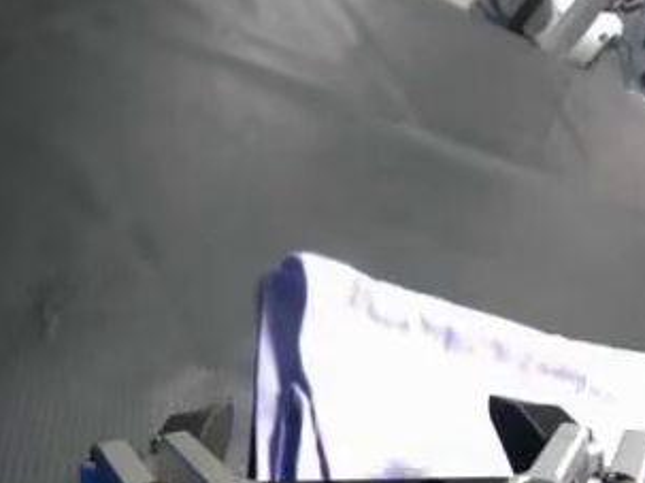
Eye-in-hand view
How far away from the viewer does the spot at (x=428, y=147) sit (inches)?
16.2 in
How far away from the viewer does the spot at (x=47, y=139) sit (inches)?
11.0 in
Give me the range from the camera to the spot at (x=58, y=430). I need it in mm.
207 mm
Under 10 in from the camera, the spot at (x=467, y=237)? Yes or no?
no
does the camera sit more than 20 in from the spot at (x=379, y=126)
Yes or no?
no
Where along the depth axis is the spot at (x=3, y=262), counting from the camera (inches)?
9.3 in
